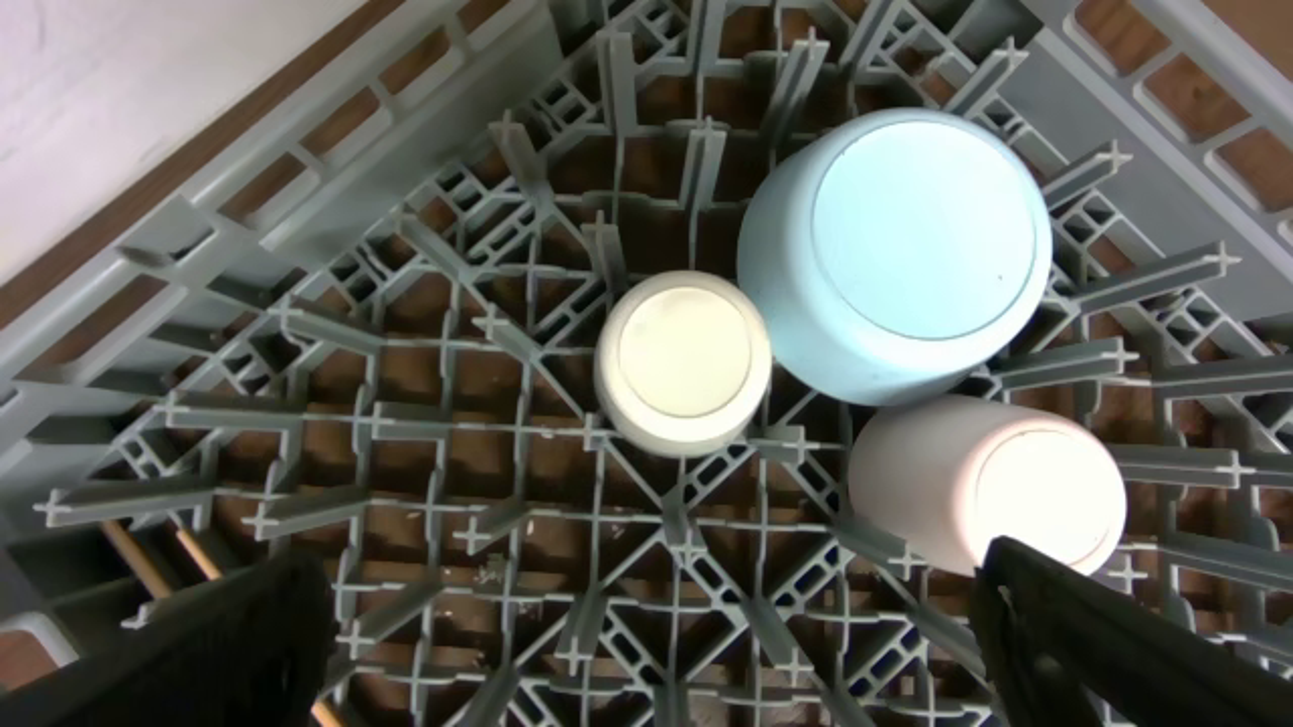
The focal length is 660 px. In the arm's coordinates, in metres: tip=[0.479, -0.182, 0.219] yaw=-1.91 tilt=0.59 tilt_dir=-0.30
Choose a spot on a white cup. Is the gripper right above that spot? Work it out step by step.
White cup: pixel (976, 471)
Going straight down, the gripper lands at: (652, 509)
Gap right in the picture ≈ 0.110 m
Gap up in the picture ≈ 0.019 m
Picture right, in the arm's axes = (cos(yaw), sin(yaw)) = (cos(-1.91), sin(-1.91)) = (-0.333, -0.943)
Picture up, in the arm's axes = (-sin(yaw), cos(yaw)) = (0.943, -0.333)
Move = gap right * picture right + gap up * picture up = 0.110 * (-0.333, -0.943) + 0.019 * (0.943, -0.333) = (-0.019, -0.110) m
Goal = tip + move = (0.479, -0.182) + (-0.019, -0.110) = (0.460, -0.292) m
Length of the move = sqrt((-0.019)^2 + (-0.110)^2) = 0.112 m
Lined up (within 0.02 m)? 0.112 >= 0.02, so no
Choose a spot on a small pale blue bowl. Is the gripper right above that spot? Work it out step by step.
Small pale blue bowl: pixel (896, 229)
Going straight down, the gripper lands at: (652, 509)
Gap right in the picture ≈ 0.086 m
Gap up in the picture ≈ 0.104 m
Picture right, in the arm's axes = (cos(yaw), sin(yaw)) = (cos(-1.91), sin(-1.91)) = (-0.333, -0.943)
Picture up, in the arm's axes = (-sin(yaw), cos(yaw)) = (0.943, -0.333)
Move = gap right * picture right + gap up * picture up = 0.086 * (-0.333, -0.943) + 0.104 * (0.943, -0.333) = (0.069, -0.116) m
Goal = tip + move = (0.479, -0.182) + (0.069, -0.116) = (0.548, -0.298) m
Length of the move = sqrt(0.069^2 + (-0.116)^2) = 0.135 m
Lined up (within 0.02 m)? 0.135 >= 0.02, so no
